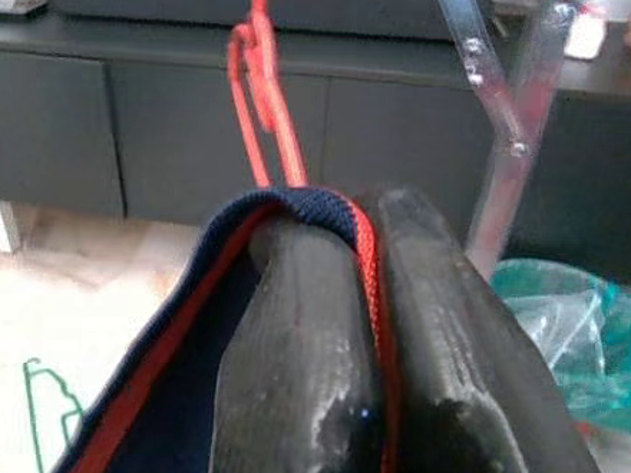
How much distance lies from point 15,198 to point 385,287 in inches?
46.91

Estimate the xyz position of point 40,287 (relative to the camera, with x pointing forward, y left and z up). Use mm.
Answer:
(1212, 597, -110)

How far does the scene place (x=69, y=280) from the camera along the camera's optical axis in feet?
4.051

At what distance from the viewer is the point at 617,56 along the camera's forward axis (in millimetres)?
983

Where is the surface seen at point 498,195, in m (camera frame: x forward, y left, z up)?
(0.432, -0.132, 0.030)

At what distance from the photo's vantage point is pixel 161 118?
0.948m

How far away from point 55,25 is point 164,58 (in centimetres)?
26.1

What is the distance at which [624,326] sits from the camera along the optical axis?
0.892 meters

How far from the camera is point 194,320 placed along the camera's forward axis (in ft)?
0.307

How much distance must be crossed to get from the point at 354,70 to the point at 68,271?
2.606 feet

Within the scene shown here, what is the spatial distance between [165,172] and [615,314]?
29.83 inches

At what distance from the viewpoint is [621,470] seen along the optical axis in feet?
3.169

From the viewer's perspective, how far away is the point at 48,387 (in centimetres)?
100.5

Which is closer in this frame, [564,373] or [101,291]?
[564,373]

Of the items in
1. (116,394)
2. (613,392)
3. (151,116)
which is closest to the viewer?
(116,394)

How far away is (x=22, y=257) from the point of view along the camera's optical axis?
1285 mm

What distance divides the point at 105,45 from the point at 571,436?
3.201ft

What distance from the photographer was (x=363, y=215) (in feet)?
0.259

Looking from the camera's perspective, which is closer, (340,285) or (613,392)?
(340,285)

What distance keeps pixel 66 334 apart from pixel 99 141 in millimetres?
398

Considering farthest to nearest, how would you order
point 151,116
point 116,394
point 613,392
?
1. point 151,116
2. point 613,392
3. point 116,394

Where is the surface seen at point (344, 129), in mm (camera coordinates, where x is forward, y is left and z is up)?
(918, -45, 169)
